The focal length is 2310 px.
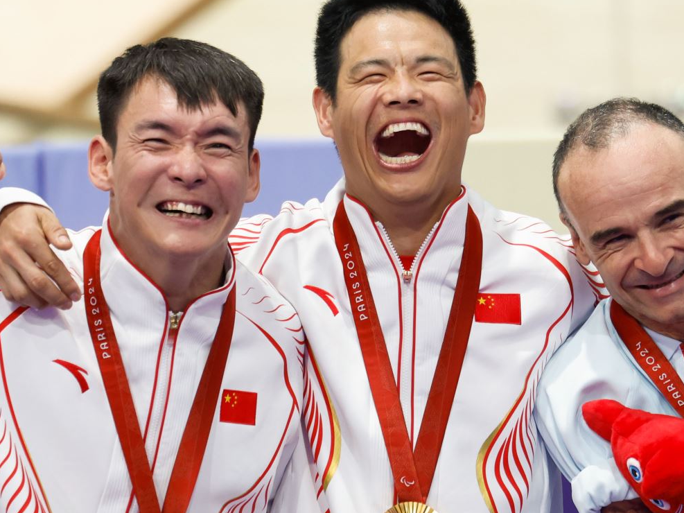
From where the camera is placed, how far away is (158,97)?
4718mm

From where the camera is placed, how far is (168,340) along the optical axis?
478cm

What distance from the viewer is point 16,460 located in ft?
15.2

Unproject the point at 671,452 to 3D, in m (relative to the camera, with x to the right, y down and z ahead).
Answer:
(0.59, 0.35, 4.13)

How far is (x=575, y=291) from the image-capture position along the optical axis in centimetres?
529

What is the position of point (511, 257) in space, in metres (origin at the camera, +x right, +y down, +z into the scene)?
(0.39, 0.00, 5.25)

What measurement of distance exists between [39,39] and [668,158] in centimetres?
816

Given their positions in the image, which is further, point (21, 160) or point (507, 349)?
point (21, 160)

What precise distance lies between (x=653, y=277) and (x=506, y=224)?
919 millimetres

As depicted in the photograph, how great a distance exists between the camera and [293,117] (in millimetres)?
12319

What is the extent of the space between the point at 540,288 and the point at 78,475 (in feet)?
3.87

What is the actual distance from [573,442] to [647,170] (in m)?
0.58

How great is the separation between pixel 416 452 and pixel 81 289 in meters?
0.78

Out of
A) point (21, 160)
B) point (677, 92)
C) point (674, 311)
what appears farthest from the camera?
point (677, 92)

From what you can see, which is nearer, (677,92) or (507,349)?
(507,349)

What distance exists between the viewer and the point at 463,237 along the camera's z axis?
5239mm

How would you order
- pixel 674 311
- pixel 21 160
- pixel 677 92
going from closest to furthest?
pixel 674 311
pixel 21 160
pixel 677 92

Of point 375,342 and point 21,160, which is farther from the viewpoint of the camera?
point 21,160

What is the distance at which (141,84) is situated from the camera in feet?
15.7

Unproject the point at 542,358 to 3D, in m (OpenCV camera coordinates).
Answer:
(0.45, 0.23, 5.11)

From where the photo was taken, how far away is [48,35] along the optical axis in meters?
12.4

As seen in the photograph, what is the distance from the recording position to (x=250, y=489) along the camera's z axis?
493 centimetres

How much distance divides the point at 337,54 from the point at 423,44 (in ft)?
0.84
